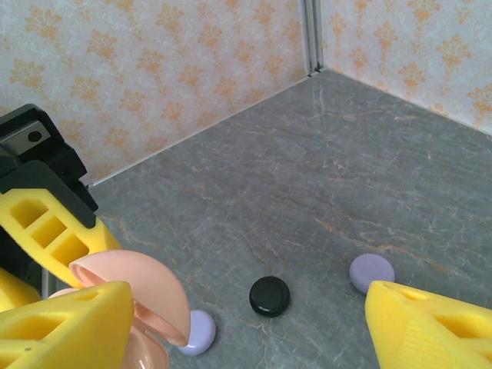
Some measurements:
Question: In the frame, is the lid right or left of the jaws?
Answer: left

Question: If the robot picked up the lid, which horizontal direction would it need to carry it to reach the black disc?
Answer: right

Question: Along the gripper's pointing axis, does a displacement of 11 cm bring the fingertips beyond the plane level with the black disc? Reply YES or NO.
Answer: NO

